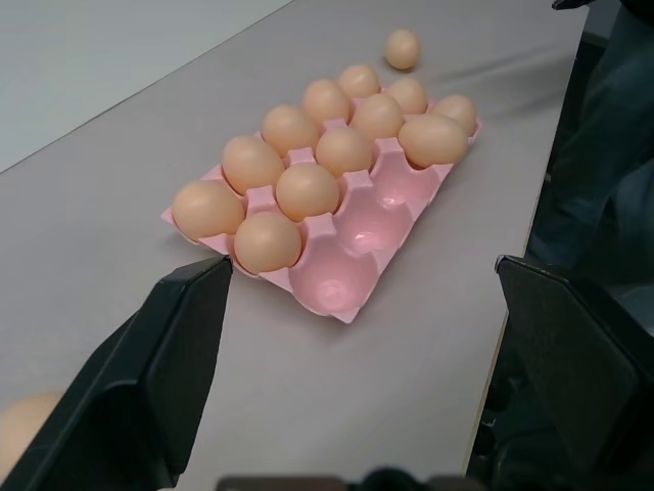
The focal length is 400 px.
What's the egg at [207, 210]'s width? Answer: roughly 4.0 cm
Find the depth of the egg at [207, 210]. Answer: roughly 23.2 cm
